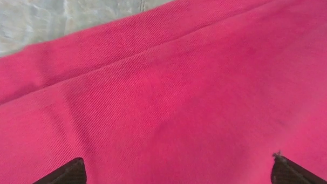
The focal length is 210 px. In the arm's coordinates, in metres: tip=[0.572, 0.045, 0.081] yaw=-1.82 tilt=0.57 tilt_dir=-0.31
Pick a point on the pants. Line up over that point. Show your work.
Pants: at (178, 123)
Where the gripper would land: (174, 146)
Error right in the image: about 0.003 m
Error up in the image: about 0.017 m
Image right, in the arm's axes = (cos(yaw), sin(yaw)) = (cos(-1.82), sin(-1.82)) = (-0.247, -0.969)
Image up, in the arm's axes = (-sin(yaw), cos(yaw)) = (0.969, -0.247)
Move = error right * image right + error up * image up = 0.003 * (-0.247, -0.969) + 0.017 * (0.969, -0.247) = (0.016, -0.007) m
Goal = tip + move = (0.572, 0.045) + (0.016, -0.007) = (0.588, 0.038) m
Distance to move = sqrt(0.016^2 + (-0.007)^2) = 0.017 m
Lined up before moving (within 0.02 m)? 0.017 < 0.02, so yes
